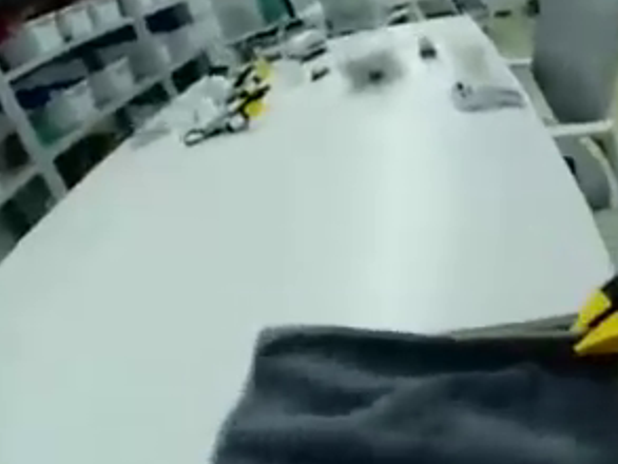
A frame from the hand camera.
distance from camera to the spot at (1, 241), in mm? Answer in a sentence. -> Looking through the camera, the spot at (1, 241) is about 2410mm away.
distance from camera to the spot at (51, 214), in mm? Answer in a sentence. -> Looking through the camera, the spot at (51, 214) is about 1050mm away.
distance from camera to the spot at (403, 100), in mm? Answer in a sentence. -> Looking through the camera, the spot at (403, 100) is about 894mm away.
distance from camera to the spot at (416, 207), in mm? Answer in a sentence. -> Looking through the camera, the spot at (416, 207) is about 559mm away.
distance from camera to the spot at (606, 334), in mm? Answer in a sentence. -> Looking through the camera, the spot at (606, 334) is about 273mm away.
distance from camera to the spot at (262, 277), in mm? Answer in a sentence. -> Looking through the camera, the spot at (262, 277) is about 534mm away.
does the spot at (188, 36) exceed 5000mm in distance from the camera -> Nope.
